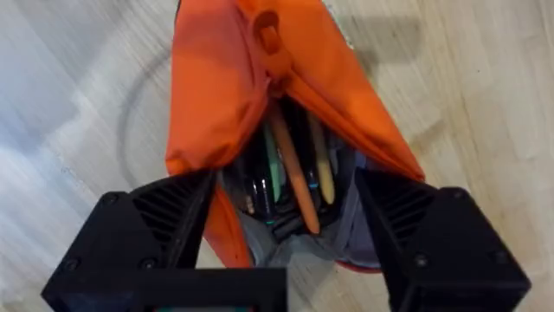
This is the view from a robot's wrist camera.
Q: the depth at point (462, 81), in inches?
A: The depth is 9.6in.
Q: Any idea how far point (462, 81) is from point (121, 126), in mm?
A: I get 262mm.
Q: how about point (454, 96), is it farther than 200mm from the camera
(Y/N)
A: Y
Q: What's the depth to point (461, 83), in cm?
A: Its depth is about 24.5cm.
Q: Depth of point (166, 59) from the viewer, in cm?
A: Point (166, 59) sits about 22.3cm away.
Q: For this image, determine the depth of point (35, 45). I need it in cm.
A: I'd estimate 21.4cm.
